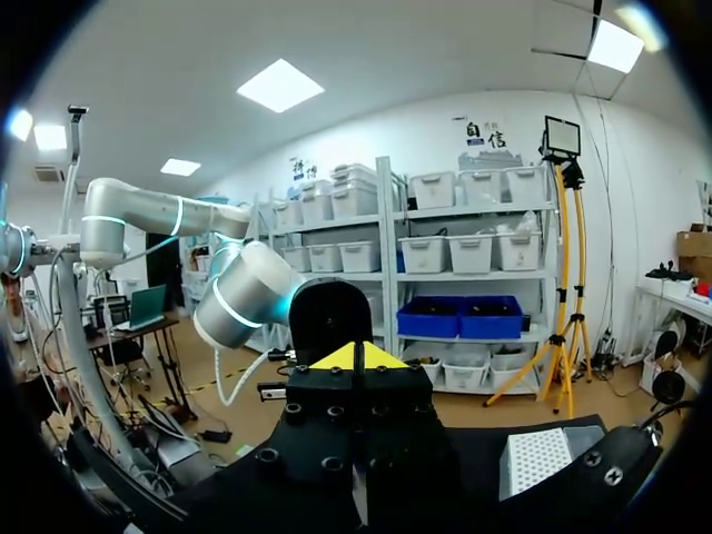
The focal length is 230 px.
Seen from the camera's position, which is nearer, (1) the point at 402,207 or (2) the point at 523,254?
(2) the point at 523,254

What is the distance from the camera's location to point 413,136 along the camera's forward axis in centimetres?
199.8

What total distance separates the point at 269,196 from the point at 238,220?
171.1cm

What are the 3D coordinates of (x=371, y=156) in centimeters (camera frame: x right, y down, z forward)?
(10.3, -104.1, 221.5)

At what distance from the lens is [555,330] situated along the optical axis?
3.412 feet

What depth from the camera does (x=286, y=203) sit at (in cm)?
206.2

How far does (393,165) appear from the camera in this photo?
210.8cm

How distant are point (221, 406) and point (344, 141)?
281.1 centimetres

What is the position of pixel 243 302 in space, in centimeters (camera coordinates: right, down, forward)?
(-15.7, 5.7, 28.2)

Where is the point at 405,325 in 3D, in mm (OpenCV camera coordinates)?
(302, 445, 1524)

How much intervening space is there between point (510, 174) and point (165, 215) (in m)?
1.676

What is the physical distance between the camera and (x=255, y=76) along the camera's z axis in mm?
1349

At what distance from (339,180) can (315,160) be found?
3.278ft

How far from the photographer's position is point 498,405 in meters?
1.191

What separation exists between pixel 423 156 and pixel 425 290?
123.5 cm

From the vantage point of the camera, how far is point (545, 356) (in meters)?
1.248

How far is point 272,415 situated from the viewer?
1335mm

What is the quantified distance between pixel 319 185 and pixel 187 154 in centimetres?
241.6

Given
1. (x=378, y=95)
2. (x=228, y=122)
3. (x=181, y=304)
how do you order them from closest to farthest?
(x=378, y=95) → (x=228, y=122) → (x=181, y=304)

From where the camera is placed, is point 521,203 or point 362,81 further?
point 362,81

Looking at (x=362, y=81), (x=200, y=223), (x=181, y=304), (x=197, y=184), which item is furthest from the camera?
(x=181, y=304)

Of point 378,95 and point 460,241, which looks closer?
point 460,241

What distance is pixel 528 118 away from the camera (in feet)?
4.751
